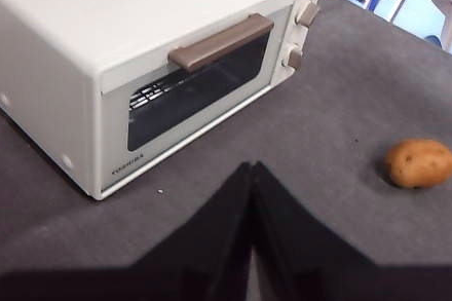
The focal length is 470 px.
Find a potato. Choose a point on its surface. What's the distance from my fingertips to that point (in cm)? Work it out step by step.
Where the fingertips would meet: at (255, 195), depth: about 12.3 cm
Potato: at (420, 162), depth: about 59.2 cm
Ahead = object depth - fingertip depth = 59.2 - 12.3 = 46.9 cm
Right of the fingertips: about 21.3 cm
Down from the fingertips: about 7.1 cm
Total distance = sqrt(ahead^2 + right^2 + down^2) = sqrt(46.9^2 + 21.3^2 + 7.1^2) = 52.0 cm
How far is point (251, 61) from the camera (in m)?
0.599
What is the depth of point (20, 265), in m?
0.451
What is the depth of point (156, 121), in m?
0.497
